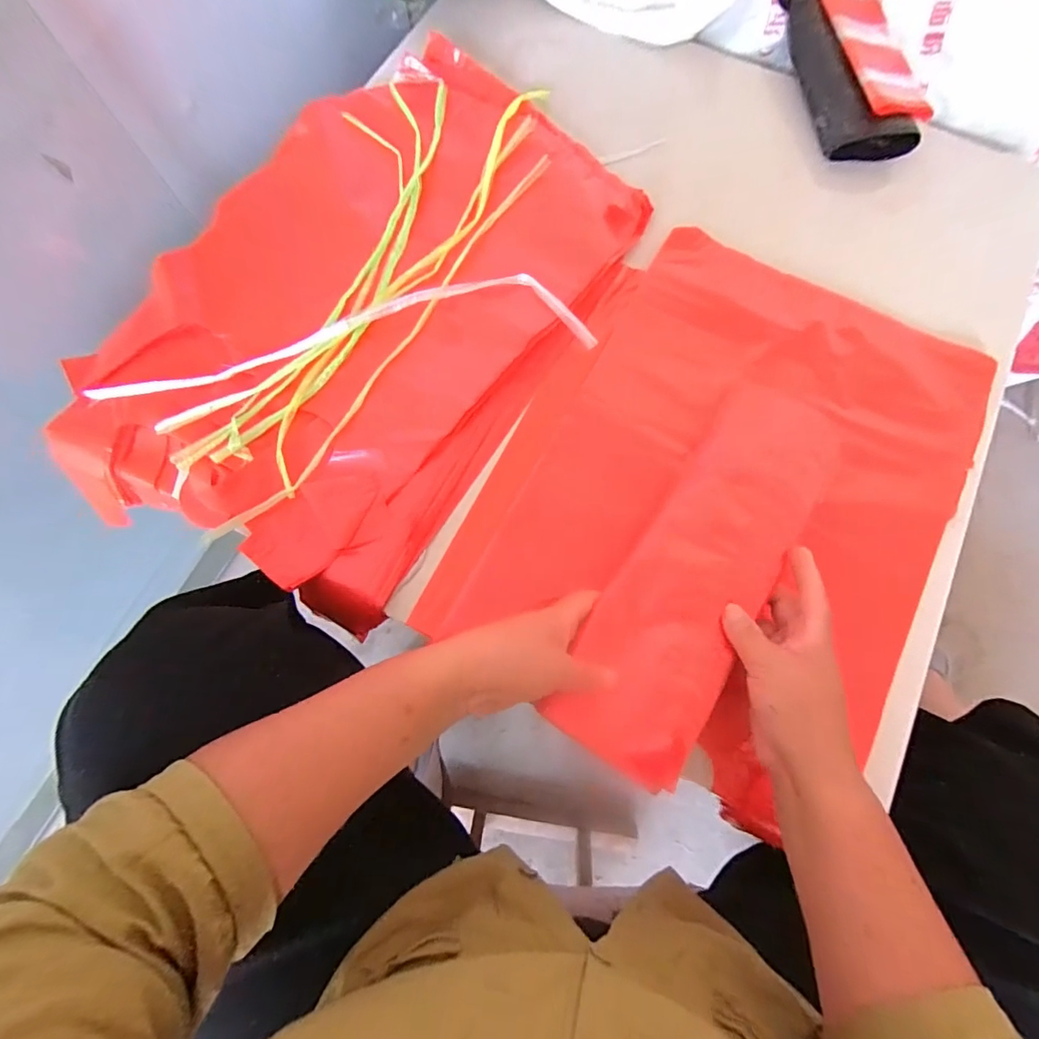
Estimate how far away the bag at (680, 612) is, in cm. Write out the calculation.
Edge pixels: (787, 394), (598, 758)
Actual size ≈ 33.0 cm
Apparent size = √((787 - 598)² + (758 - 394)²) = 410 px
Focal length ≈ 490 px
Distance = focal length · actual size / apparent size = 490 · 33.0 / 410 = 39.4 cm
